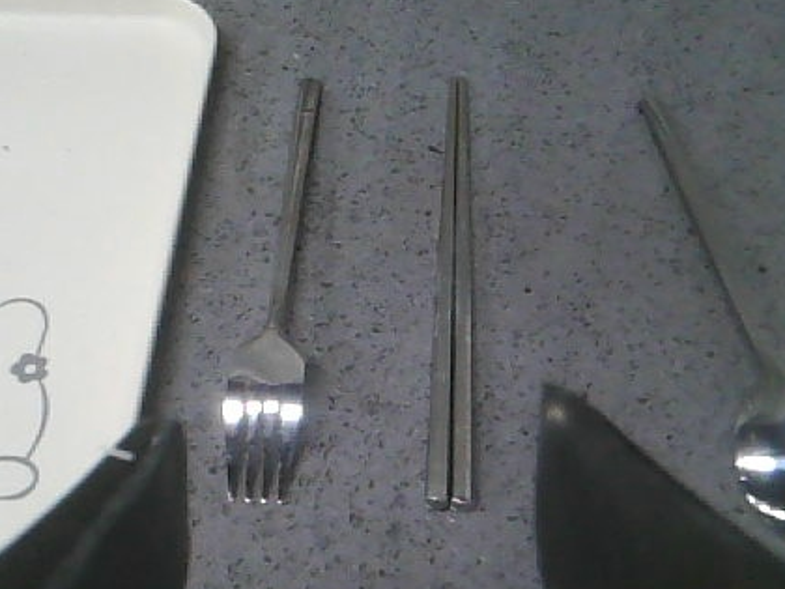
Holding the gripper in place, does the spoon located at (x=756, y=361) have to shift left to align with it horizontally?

Yes

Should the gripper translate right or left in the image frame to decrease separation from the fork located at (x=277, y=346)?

Left

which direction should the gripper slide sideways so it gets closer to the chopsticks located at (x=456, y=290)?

Right

